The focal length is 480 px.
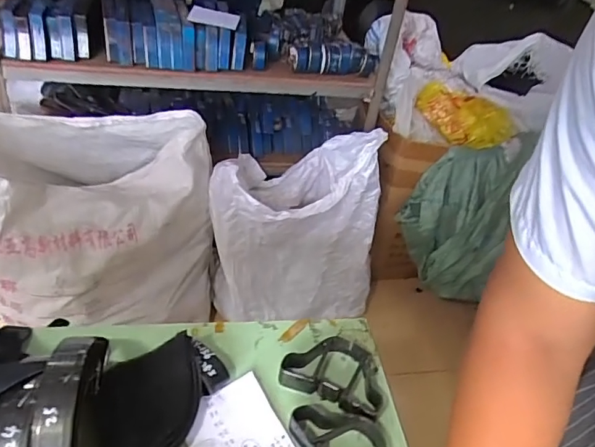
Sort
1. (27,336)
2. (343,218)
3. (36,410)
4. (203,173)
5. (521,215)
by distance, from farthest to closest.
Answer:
(343,218)
(203,173)
(27,336)
(36,410)
(521,215)

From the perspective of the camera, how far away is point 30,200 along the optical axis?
3.437 feet

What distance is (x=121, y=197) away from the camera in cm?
120.8

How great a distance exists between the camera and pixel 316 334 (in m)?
0.66

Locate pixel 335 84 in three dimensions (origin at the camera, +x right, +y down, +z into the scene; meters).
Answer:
(0.110, -0.402, 1.388)

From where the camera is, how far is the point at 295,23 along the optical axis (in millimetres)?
1564

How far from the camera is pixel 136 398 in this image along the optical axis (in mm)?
535

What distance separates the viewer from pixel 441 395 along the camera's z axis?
1.49 metres

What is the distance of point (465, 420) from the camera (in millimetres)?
400

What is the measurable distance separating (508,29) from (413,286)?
38.89 inches

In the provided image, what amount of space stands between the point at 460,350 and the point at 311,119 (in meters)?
0.92

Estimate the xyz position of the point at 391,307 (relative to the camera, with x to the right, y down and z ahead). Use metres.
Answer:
(0.335, 0.300, 1.707)

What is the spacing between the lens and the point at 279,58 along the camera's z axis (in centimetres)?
145.3

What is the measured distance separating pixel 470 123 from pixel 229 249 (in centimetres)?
84.4

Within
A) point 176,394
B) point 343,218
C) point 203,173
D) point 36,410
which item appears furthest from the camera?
point 343,218

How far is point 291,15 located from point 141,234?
2.839 ft

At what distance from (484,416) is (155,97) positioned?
141.0 cm

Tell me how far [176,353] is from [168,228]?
719 mm

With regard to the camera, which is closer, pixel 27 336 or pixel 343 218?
pixel 27 336

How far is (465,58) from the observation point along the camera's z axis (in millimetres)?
1569

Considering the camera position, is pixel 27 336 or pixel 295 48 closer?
pixel 27 336

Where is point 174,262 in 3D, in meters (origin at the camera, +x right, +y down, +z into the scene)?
(-0.350, 0.110, 1.370)
